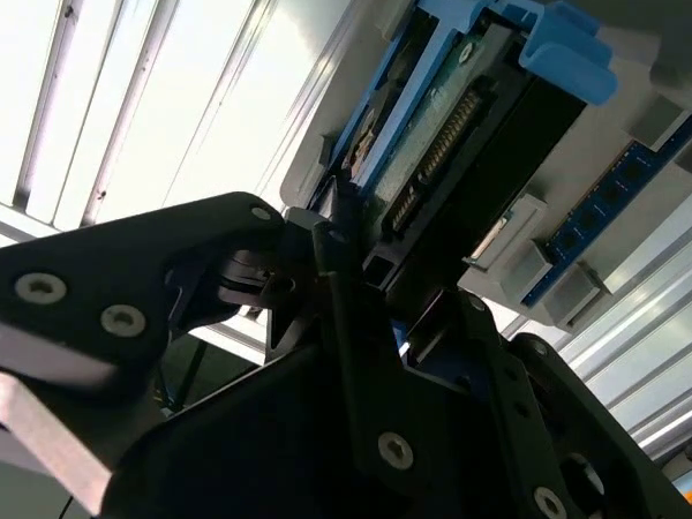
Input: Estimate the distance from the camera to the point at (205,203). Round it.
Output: 0.10 metres.
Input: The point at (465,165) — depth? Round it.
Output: 0.10 metres.
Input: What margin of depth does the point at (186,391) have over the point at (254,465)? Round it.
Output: 1.18 metres.
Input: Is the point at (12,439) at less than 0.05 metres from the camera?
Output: No.
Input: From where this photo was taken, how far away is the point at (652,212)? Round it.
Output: 0.26 metres.
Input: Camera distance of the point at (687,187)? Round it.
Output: 0.25 metres.
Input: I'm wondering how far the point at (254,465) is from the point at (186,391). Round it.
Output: 1.29 metres.
